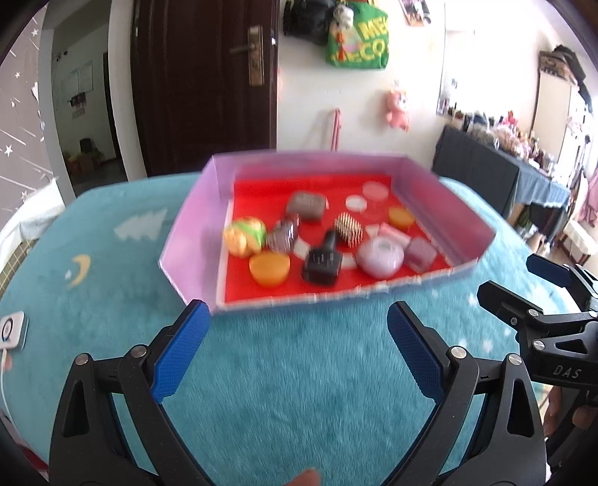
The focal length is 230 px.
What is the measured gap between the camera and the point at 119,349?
0.457 ft

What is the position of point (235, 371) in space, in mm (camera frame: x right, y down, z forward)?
(-45, 97, 143)

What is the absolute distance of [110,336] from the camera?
5.79 inches

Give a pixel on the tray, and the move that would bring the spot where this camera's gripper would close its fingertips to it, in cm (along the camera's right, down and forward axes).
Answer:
(194, 209), offset (-10.8, -6.5, 9.7)

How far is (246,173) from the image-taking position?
12.77 inches

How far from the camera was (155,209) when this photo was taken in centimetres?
31.4

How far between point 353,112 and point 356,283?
117.4 cm

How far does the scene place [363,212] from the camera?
308 millimetres

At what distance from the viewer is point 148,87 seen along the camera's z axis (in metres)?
0.82

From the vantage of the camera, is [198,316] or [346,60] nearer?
[198,316]

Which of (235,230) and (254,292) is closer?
(254,292)

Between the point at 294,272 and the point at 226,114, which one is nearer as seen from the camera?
the point at 294,272

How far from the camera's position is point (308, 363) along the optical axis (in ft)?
0.50

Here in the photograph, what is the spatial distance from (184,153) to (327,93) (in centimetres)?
80.0

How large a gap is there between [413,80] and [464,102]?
17.35 inches

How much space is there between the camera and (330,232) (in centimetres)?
24.4

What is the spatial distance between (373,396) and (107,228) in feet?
1.33

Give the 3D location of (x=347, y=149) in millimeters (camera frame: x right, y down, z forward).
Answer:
(292, -509, 1234)
